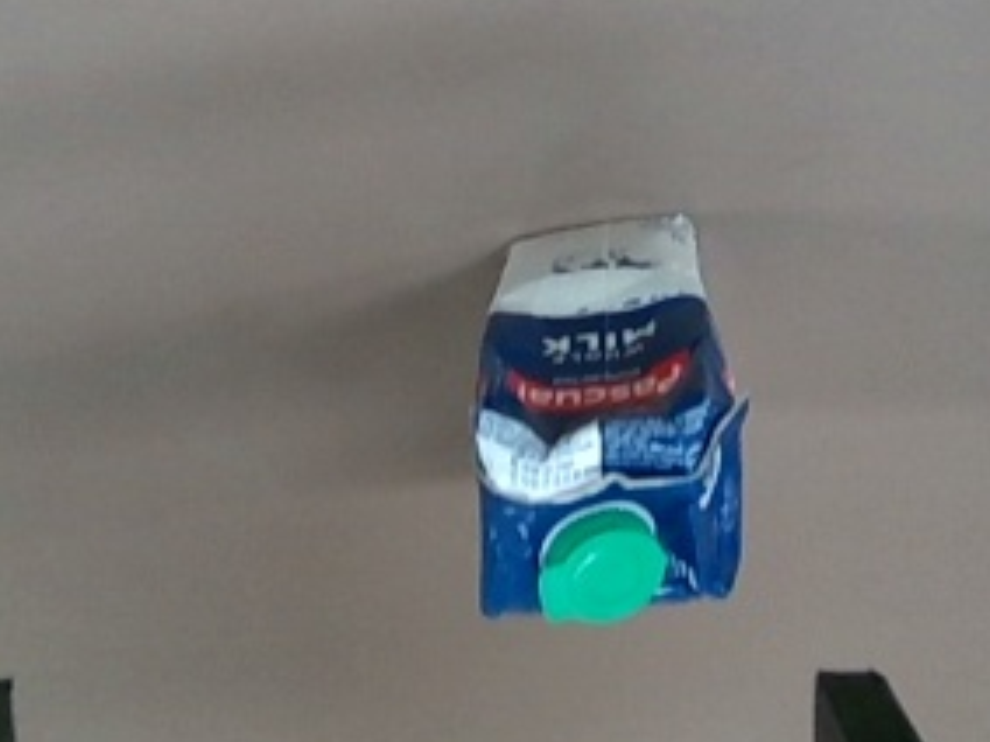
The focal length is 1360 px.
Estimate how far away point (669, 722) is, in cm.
59.3
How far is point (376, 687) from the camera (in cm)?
59.7
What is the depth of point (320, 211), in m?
0.548
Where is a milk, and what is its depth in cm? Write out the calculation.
Location: (603, 453)
Endpoints: (474, 418), (746, 418)
Size in the image = 746 - 474 = 272 px
Real size ≈ 7.7 cm
Distance = focal length * real size / size in the image = 1360 * 7.7 / 272 = 38.5 cm
